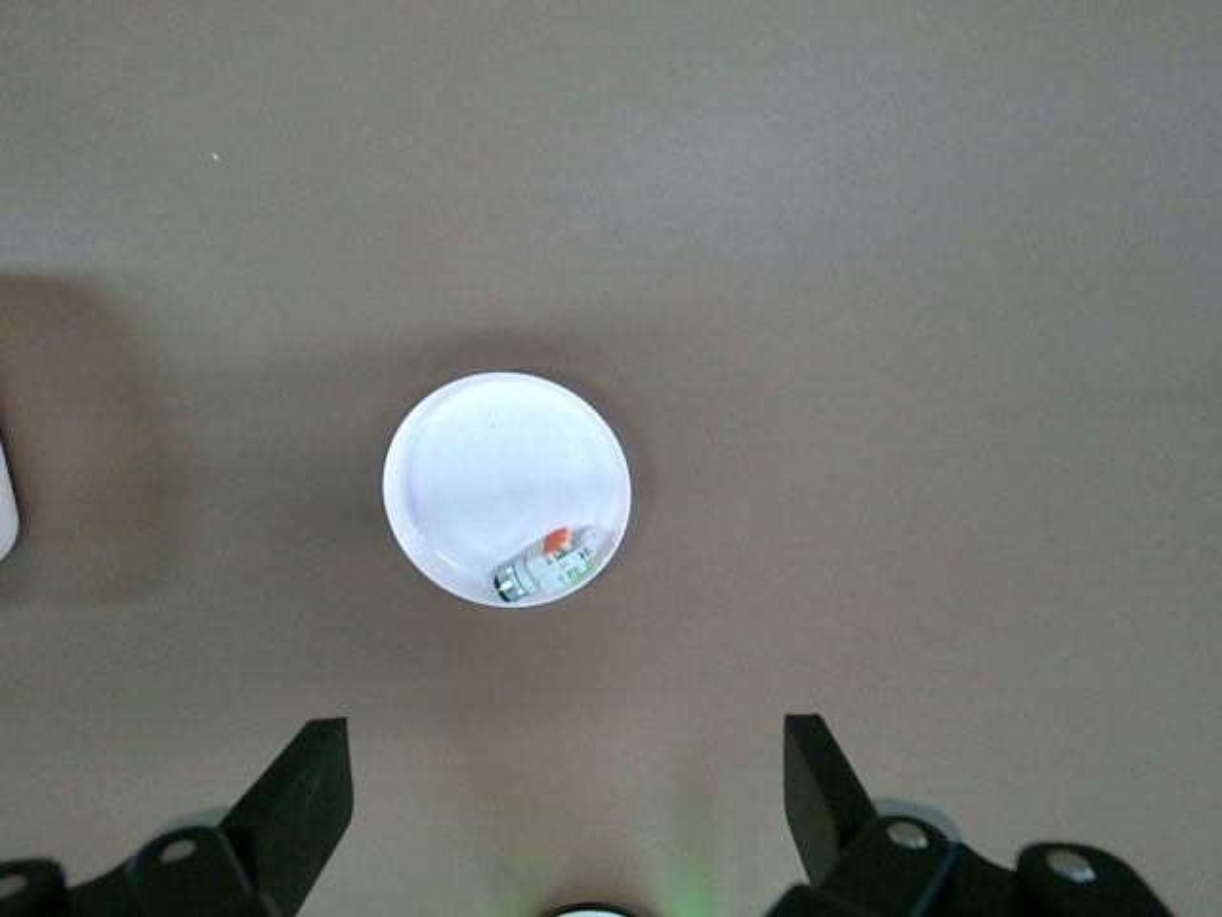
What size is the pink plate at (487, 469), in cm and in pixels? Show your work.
Real span ≈ 18.6 cm
Edge pixels: (382, 490), (631, 490)
Span in pixels = 631 - 382 = 249 px
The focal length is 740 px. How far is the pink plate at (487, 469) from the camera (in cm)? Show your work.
Distance from the camera = focal length × real span / span in pixels = 740 × 18.6 / 249 = 55.3 cm
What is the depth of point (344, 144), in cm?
49.9
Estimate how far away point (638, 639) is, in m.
0.603
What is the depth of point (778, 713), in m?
0.622
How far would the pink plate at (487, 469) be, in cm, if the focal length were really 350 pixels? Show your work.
Distance from the camera = focal length × real span / span in pixels = 350 × 18.6 / 249 = 26.1 cm
